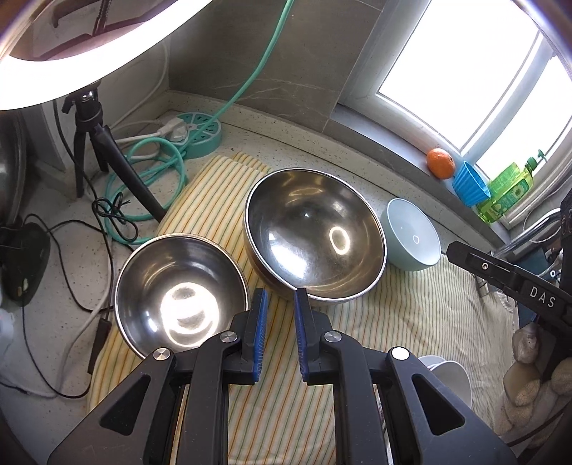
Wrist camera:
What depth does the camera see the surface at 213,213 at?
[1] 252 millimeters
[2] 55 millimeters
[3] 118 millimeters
[1] 252 millimeters
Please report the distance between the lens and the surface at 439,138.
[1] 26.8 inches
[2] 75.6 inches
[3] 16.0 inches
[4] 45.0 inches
[3] 16.0 inches
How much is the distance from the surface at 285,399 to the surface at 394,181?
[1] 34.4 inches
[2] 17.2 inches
[2] 17.2 inches
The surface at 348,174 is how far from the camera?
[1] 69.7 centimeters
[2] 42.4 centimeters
[2] 42.4 centimeters
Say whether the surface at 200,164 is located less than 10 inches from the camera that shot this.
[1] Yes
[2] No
[2] No
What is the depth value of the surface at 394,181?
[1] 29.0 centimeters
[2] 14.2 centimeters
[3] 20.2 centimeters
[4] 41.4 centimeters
[4] 41.4 centimeters
